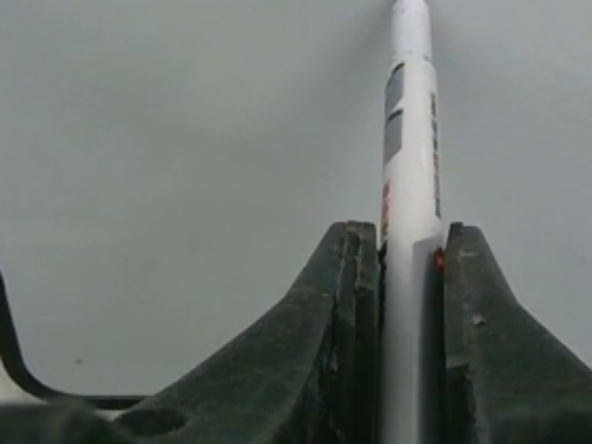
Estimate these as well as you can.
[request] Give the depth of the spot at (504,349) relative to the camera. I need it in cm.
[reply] The depth is 9.1 cm.
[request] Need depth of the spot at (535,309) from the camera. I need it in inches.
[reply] It's roughly 10.2 in from the lens.
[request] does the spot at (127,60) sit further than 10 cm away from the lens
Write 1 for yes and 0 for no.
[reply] 1
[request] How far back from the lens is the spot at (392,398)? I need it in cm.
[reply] Somewhere near 11.4 cm.
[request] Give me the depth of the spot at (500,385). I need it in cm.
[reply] It's roughly 8.2 cm from the lens.
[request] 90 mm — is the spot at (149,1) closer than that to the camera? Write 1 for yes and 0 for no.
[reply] 0
